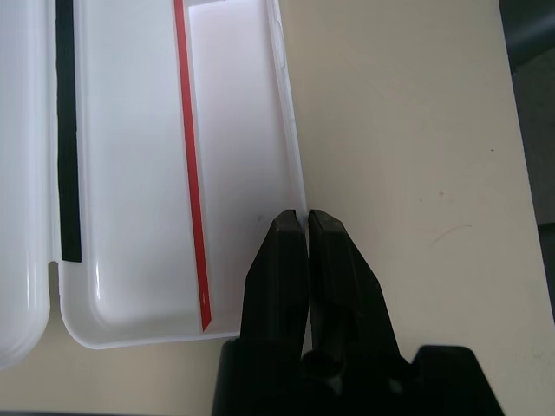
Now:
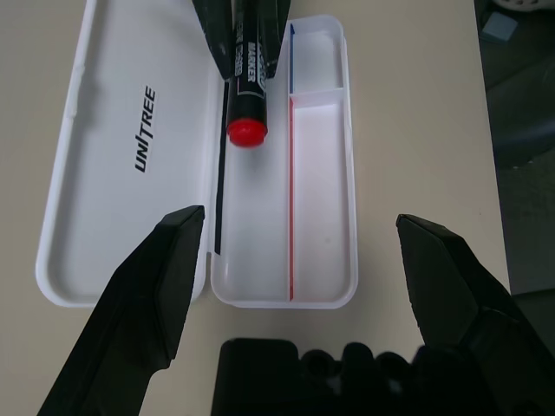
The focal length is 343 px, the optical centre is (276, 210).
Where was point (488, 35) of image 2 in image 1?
out of view
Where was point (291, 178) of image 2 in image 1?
[192, 122]
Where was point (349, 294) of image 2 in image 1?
hidden
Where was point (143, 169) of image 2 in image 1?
out of view
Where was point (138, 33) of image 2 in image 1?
out of view
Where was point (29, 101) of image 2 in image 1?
out of view
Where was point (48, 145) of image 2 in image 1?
out of view
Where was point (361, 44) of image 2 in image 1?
out of view
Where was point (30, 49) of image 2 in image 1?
out of view
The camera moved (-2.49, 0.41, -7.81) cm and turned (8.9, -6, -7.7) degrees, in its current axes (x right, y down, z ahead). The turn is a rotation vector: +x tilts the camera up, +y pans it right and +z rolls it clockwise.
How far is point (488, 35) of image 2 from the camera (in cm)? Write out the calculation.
In image 1: out of view, so can't triangulate
Depth by eye ≈ 103.1 cm
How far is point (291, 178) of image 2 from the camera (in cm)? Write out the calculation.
In image 1: (192, 122)
Lens distortion: small
With the camera's turn undone = (192, 122) rotated by (-8.9, 6, 7.7) degrees = (239, 170)
Disparity in x = 239 − 291 = -52 px
Pixels from centre = 239 − 276 = -37 px
Depth = (focal length × move right − pixels from centre × move ahead) ÷ disparity = (343 × (-2.49) − (-37) × (-7.81)) ÷ (-52) = (-854.07 − 288.97) ÷ (-52) = -1143.04 ÷ (-52) = 22.0 cm
